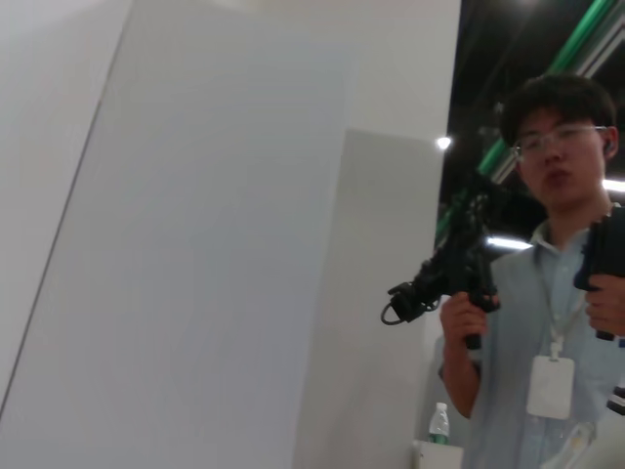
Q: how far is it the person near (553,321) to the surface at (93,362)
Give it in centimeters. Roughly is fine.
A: That's roughly 73cm.
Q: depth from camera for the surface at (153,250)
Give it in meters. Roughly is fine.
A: Looks like 0.84m.
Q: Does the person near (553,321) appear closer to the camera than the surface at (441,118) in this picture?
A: yes
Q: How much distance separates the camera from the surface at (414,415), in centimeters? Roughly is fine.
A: I'd estimate 183cm.
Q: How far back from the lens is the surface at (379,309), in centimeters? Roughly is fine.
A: It's about 189cm away.
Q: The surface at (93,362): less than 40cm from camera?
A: no
